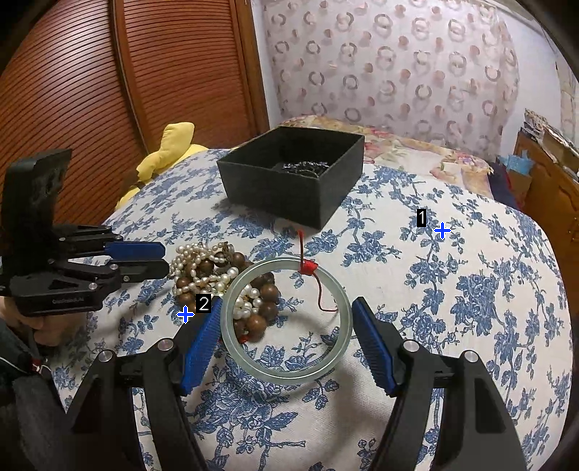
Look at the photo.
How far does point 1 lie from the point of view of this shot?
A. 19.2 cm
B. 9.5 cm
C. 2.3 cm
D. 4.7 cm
A.
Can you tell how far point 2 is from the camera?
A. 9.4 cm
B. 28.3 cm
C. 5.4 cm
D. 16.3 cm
D.
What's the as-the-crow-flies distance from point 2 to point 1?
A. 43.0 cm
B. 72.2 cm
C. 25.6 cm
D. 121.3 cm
C.
